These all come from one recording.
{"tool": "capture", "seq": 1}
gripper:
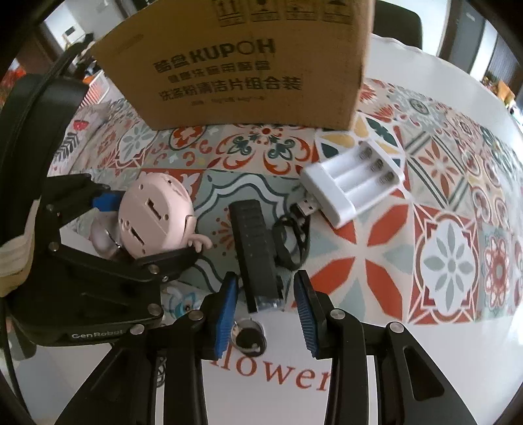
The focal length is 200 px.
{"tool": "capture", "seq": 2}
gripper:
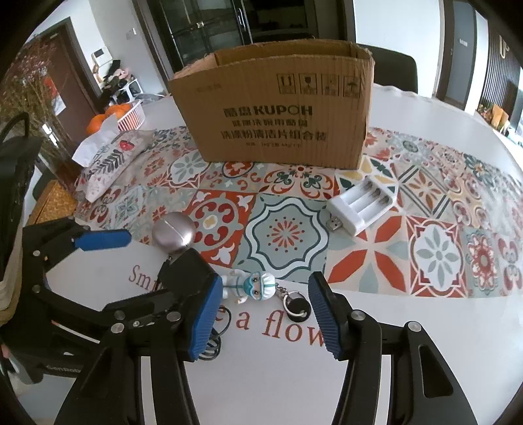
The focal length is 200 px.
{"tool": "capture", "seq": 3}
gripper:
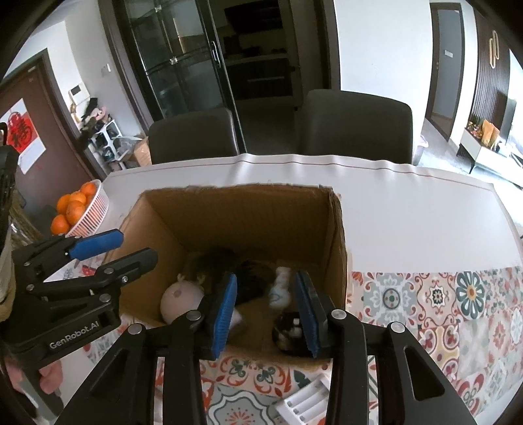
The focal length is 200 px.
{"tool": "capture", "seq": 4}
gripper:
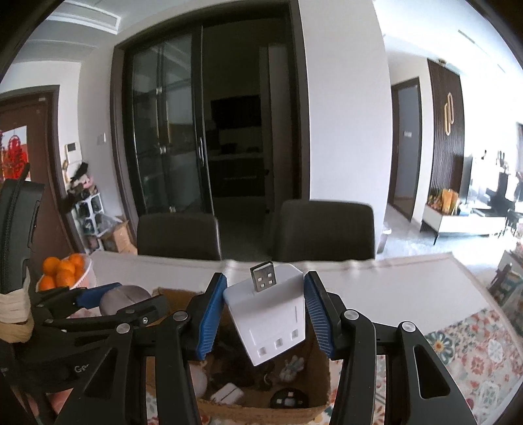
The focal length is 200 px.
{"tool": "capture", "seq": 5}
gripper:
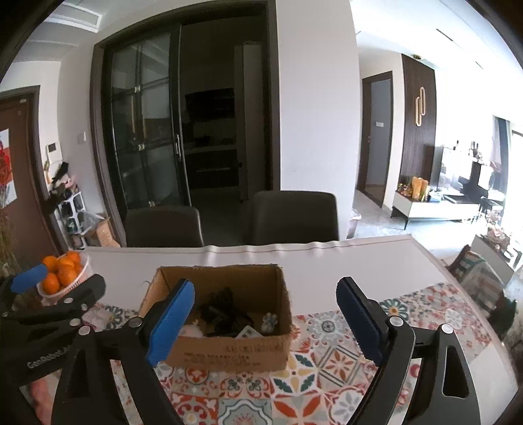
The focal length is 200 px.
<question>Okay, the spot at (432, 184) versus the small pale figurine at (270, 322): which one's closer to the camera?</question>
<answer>the small pale figurine at (270, 322)</answer>
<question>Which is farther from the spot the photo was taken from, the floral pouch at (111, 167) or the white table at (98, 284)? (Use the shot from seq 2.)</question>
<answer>the floral pouch</answer>
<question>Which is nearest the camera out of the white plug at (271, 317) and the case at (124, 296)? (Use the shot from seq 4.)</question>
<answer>the white plug</answer>
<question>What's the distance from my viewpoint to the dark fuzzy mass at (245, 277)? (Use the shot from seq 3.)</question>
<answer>approximately 261 millimeters</answer>
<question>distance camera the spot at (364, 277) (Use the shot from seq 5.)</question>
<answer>approximately 511 millimeters</answer>
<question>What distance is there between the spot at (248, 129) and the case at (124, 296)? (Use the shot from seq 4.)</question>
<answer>approximately 3275 millimeters</answer>
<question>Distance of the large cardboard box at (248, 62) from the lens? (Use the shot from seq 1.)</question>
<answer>approximately 110 millimeters</answer>
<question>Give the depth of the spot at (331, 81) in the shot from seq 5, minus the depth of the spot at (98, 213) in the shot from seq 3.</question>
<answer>642 millimeters</answer>
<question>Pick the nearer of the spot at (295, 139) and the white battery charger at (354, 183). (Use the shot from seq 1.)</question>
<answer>the white battery charger at (354, 183)</answer>
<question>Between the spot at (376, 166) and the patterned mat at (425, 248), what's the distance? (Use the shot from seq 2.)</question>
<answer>approximately 132 millimeters</answer>
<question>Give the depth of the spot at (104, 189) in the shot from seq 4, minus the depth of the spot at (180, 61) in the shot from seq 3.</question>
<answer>426 millimeters</answer>
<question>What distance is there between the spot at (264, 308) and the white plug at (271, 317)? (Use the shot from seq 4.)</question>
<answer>approximately 9 millimeters</answer>
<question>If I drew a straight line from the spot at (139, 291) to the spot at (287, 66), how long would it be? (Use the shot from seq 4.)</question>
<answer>approximately 1583 millimeters</answer>
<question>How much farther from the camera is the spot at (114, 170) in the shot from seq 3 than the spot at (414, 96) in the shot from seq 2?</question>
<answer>1117 millimeters</answer>
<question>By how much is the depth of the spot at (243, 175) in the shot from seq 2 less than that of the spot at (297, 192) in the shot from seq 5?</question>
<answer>558 millimeters</answer>
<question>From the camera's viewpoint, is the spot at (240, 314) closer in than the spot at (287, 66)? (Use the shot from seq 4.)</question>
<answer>yes</answer>
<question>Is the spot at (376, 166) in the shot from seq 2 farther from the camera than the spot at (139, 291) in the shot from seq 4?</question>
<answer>yes</answer>
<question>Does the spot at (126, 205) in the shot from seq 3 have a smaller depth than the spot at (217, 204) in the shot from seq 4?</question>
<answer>yes</answer>
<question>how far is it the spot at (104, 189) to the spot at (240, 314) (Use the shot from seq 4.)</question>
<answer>approximately 1997 millimeters</answer>
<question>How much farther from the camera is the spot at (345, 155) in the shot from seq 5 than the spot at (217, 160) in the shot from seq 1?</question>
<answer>1172 millimeters</answer>
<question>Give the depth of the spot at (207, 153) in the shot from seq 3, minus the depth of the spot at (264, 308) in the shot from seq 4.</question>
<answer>450 millimeters</answer>
